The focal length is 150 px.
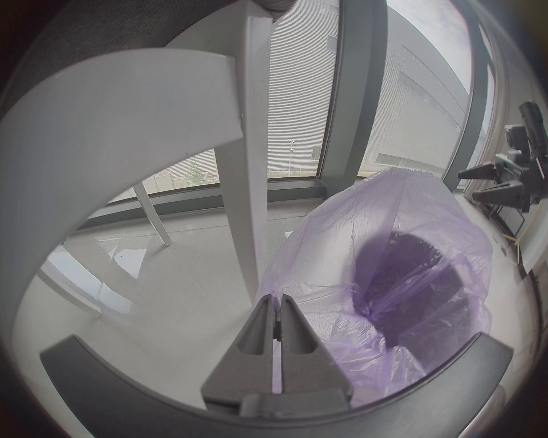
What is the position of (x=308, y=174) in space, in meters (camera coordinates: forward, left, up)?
(0.634, -0.154, 0.201)

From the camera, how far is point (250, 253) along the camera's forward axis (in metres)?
0.136

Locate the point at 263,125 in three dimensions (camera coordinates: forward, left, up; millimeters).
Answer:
(75, 6, 54)

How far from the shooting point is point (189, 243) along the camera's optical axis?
44.3cm

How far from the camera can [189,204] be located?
52.8 centimetres

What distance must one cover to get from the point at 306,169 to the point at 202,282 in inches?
22.50

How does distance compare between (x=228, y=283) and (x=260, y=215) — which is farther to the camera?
(x=228, y=283)

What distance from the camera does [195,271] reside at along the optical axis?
375 millimetres

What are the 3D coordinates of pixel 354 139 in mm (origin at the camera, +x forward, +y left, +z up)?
(388, -247, 248)

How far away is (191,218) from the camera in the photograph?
0.526 m

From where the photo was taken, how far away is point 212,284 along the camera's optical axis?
0.352 metres

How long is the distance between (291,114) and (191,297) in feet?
2.119

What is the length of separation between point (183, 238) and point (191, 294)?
0.677ft

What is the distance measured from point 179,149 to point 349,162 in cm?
51.4

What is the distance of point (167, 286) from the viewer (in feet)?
1.086

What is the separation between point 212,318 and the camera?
0.946ft

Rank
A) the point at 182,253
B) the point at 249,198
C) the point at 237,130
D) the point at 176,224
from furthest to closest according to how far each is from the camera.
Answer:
the point at 176,224
the point at 182,253
the point at 249,198
the point at 237,130

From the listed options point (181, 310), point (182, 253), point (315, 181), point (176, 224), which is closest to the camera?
point (181, 310)

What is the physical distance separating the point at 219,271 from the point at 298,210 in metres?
0.368

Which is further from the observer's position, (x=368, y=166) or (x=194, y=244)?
(x=368, y=166)

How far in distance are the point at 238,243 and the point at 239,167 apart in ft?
0.249

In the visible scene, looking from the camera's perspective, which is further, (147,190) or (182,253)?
(147,190)

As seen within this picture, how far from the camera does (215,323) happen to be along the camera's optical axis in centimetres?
28.2
